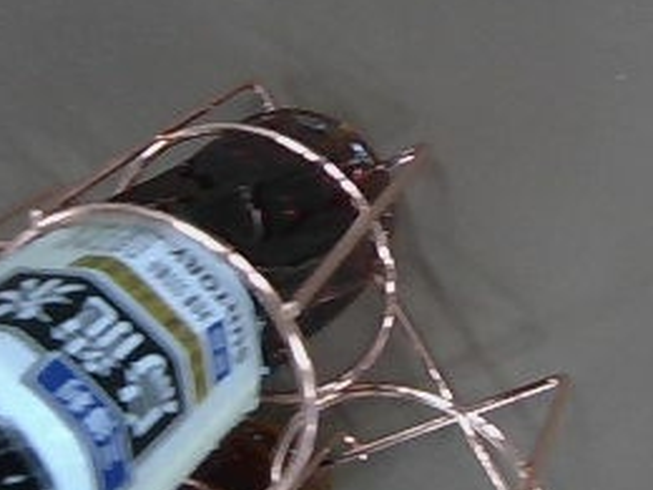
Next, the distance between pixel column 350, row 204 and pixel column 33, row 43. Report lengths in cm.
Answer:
12.9 cm
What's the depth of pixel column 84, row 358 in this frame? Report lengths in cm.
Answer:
Looks like 23.6 cm.
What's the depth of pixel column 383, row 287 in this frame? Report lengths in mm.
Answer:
It's about 397 mm away.
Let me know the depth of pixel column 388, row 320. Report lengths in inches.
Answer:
That's 15.6 in.
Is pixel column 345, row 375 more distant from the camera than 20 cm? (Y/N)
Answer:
Y
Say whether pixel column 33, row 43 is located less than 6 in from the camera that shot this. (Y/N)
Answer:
N
